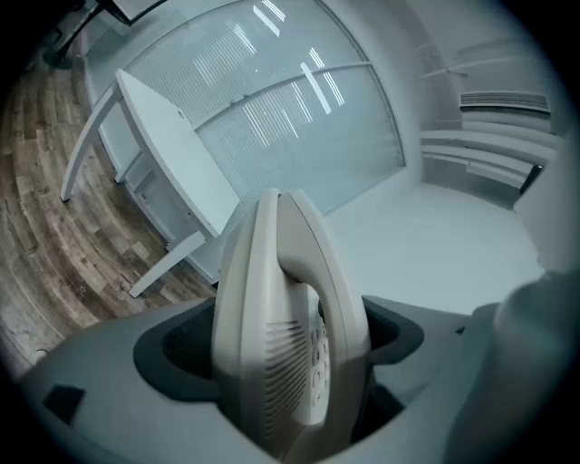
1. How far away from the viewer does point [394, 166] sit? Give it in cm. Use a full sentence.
From the look of it, point [394, 166] is 108.2 cm from the camera.
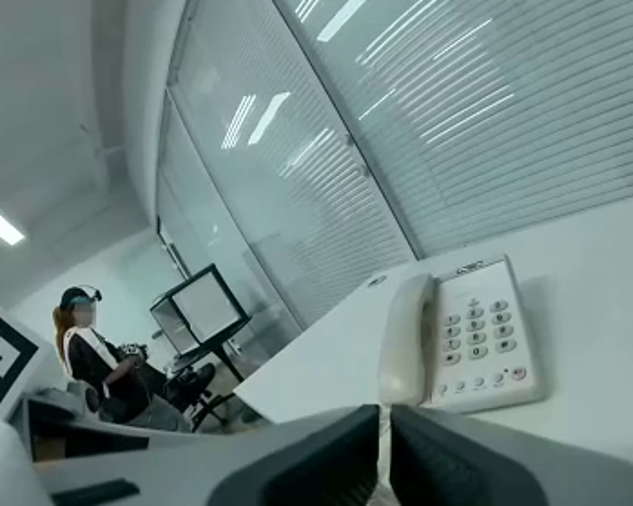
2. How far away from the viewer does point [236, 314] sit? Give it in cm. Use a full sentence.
From the look of it, point [236, 314] is 183.0 cm from the camera.
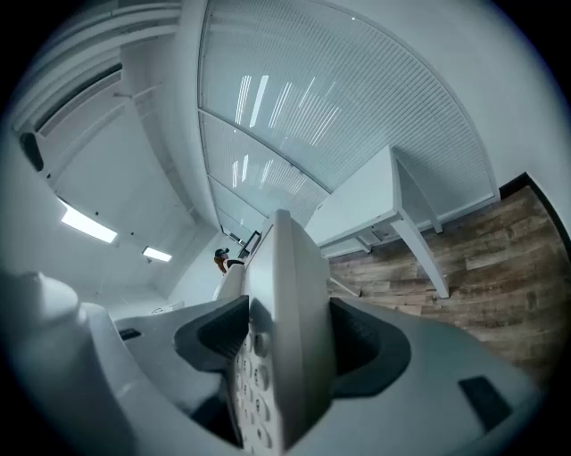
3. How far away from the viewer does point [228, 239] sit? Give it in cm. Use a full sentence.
From the look of it, point [228, 239] is 446.1 cm from the camera.
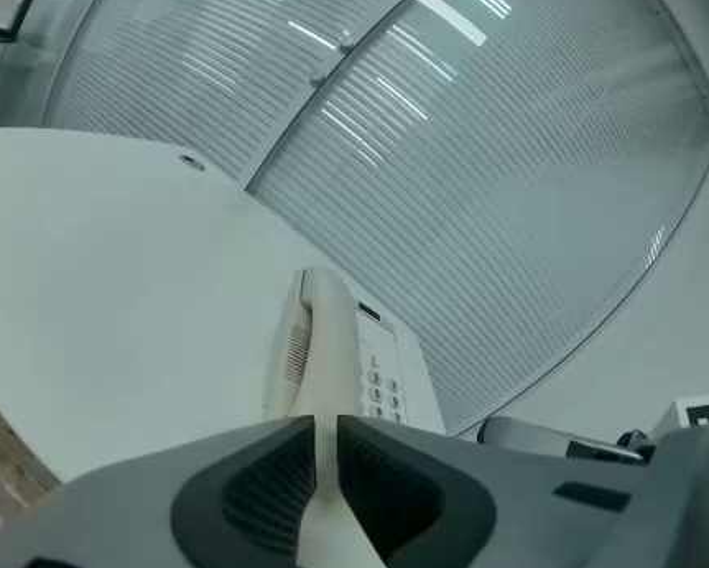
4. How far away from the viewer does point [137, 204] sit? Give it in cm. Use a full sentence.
From the look of it, point [137, 204] is 24.5 cm from the camera.
